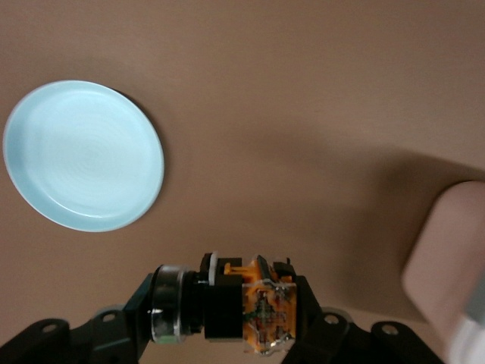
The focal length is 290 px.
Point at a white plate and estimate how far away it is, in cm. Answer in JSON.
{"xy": [83, 155], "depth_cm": 36.6}
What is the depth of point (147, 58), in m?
0.344
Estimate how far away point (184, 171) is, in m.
0.385
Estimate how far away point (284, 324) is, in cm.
12.8
